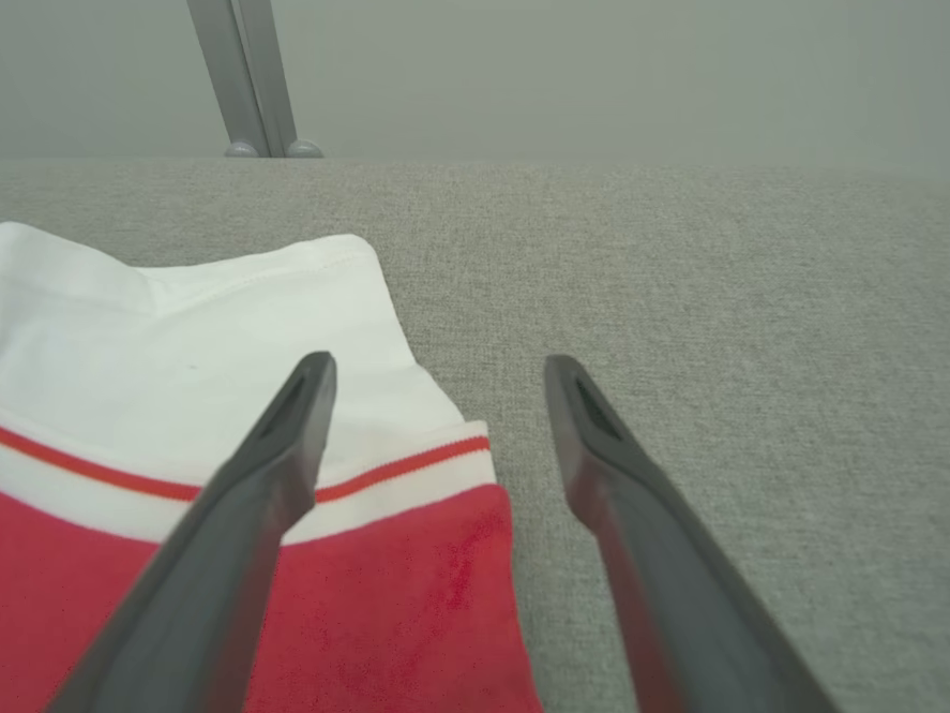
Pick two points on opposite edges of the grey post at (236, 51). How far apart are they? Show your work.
Physical size ≈ 7.8 cm
Edge pixels: (204, 60), (278, 40)
Size in the image = √((278 - 204)² + (60 - 40)²) = 77 px
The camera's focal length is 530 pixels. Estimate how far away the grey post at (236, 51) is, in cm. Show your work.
Depth = focal length × physical size / size in the image = 530 × 7.8 / 77 = 53.7 cm
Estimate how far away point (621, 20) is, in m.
0.470
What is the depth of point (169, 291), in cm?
18.4
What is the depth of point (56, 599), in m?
0.110
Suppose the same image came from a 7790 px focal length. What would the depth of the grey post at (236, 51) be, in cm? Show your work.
Depth = focal length × physical size / size in the image = 7790 × 7.8 / 77 = 789.1 cm
